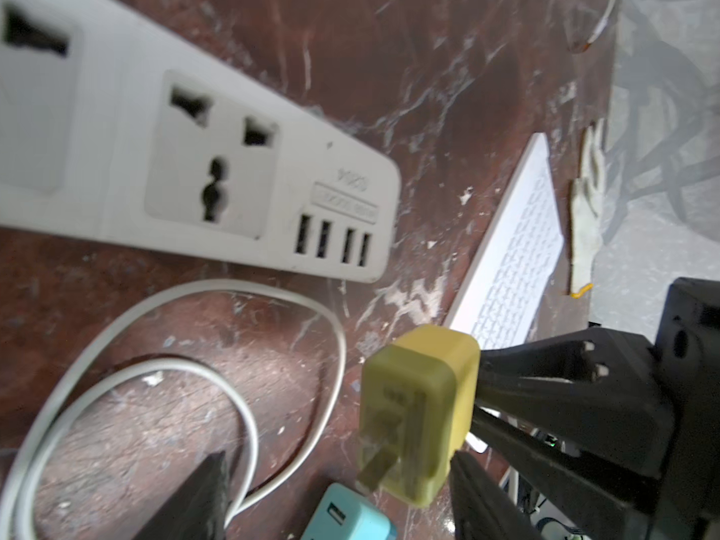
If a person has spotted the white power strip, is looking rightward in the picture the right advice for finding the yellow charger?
yes
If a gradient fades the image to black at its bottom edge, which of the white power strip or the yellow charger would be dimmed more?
the yellow charger
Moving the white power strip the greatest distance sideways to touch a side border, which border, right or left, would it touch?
right
